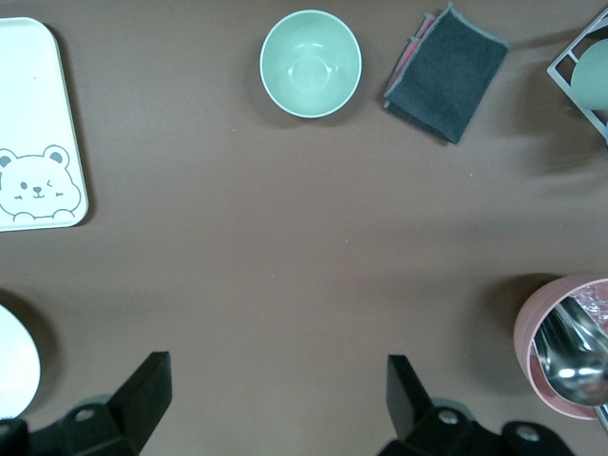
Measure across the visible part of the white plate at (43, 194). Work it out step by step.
Real span ≈ 26.4 cm
Edge pixels: (44, 26), (44, 227)
Span in pixels = 227 - 26 = 201 px
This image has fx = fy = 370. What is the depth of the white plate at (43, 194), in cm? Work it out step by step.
Distance from the camera = focal length · real span / span in pixels = 370 · 26.4 / 201 = 48.6 cm
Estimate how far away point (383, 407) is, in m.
0.584
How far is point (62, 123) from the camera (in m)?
0.490
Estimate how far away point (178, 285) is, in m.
0.541
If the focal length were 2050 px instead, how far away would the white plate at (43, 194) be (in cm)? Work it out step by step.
Distance from the camera = focal length · real span / span in pixels = 2050 · 26.4 / 201 = 269.3 cm
